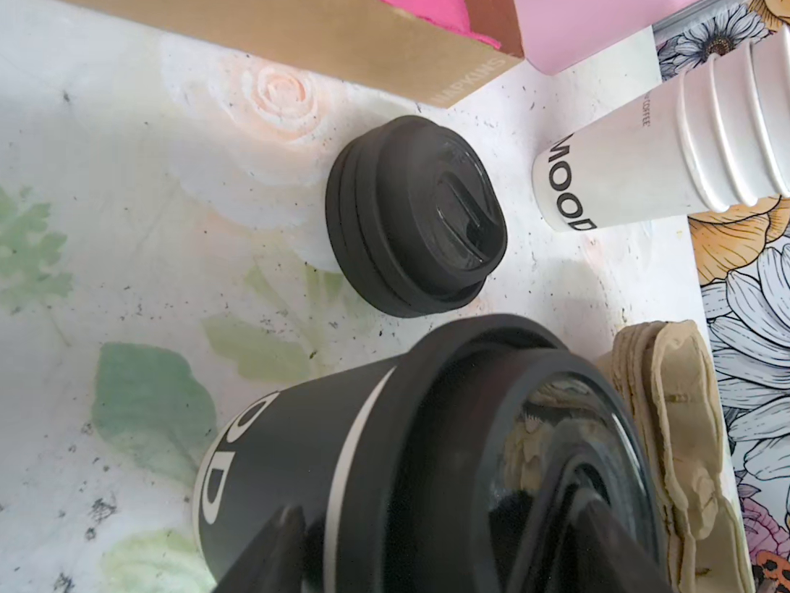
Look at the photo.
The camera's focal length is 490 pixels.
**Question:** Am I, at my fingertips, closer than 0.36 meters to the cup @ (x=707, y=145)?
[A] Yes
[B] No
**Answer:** [A] Yes

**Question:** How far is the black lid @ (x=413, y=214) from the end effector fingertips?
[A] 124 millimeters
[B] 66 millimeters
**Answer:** [A] 124 millimeters

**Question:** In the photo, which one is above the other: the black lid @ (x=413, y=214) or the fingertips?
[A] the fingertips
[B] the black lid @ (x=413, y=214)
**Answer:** [B] the black lid @ (x=413, y=214)

